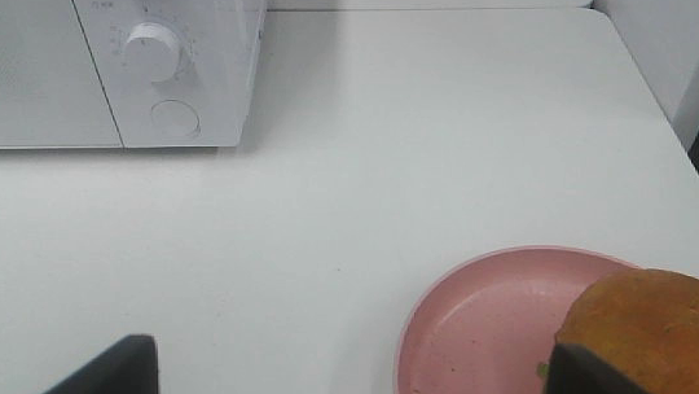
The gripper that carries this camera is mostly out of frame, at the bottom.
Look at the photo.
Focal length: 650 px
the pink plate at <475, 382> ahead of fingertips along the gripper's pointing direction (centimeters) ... 22
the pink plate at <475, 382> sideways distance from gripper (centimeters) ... right 7
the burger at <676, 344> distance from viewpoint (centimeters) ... 28
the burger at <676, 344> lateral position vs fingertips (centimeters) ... right 14
